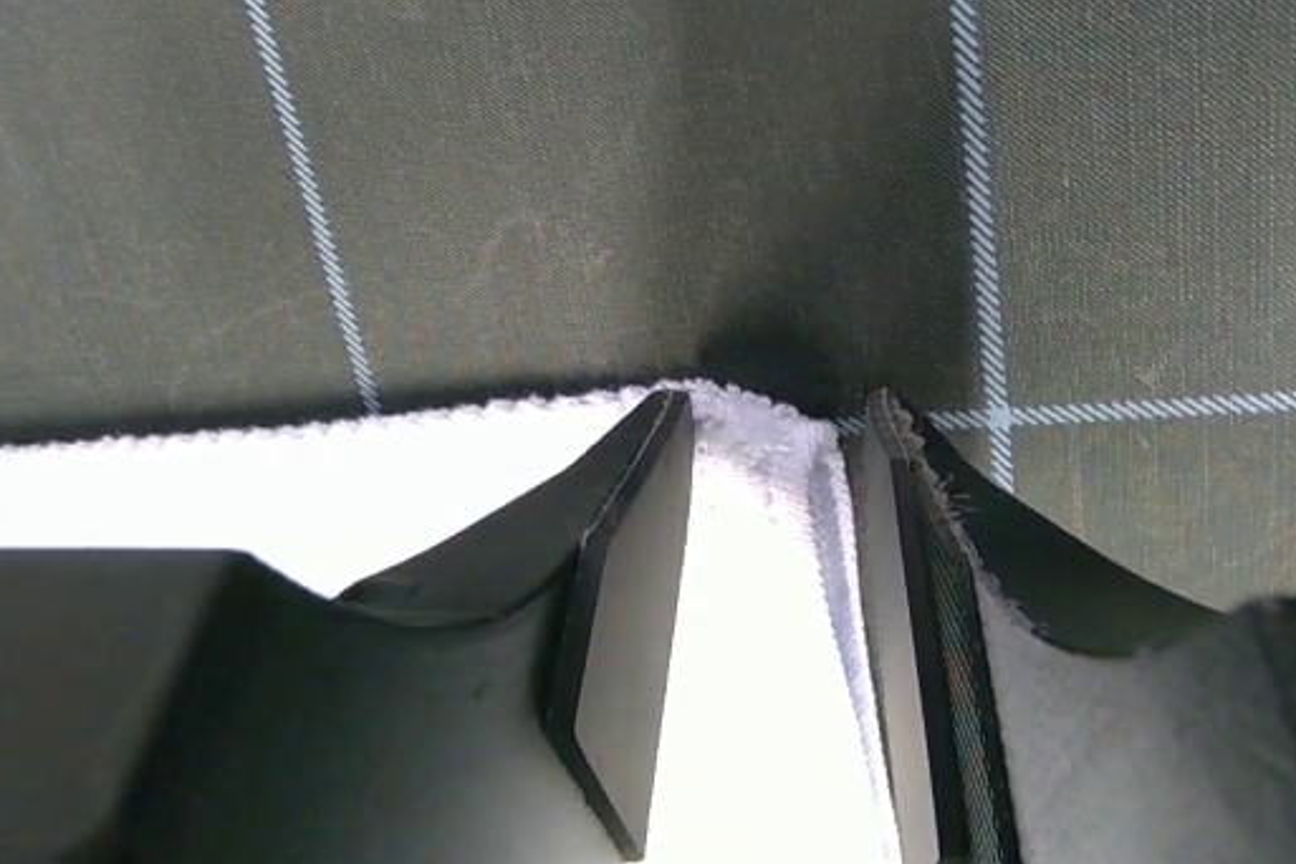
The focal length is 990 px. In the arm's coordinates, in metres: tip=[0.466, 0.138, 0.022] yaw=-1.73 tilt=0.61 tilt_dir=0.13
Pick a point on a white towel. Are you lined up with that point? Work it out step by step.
White towel: at (774, 819)
Going straight down, the gripper lands at: (776, 416)
Offset right in the image ~ 0.000 m
Offset up in the image ~ -0.079 m
Image right, in the arm's axes = (cos(yaw), sin(yaw)) = (cos(-1.73), sin(-1.73)) = (-0.159, -0.987)
Image up, in the arm's axes = (-sin(yaw), cos(yaw)) = (0.987, -0.159)
Move = offset right * image right + offset up * image up = 0.000 * (-0.159, -0.987) + (-0.079) * (0.987, -0.159) = (-0.078, 0.013) m
Goal = tip + move = (0.466, 0.138) + (-0.078, 0.013) = (0.388, 0.151) m
Distance to move = sqrt((-0.078)**2 + 0.013**2) = 0.079 m
Lined up (within 0.02 m)? 0.079 >= 0.02, so no
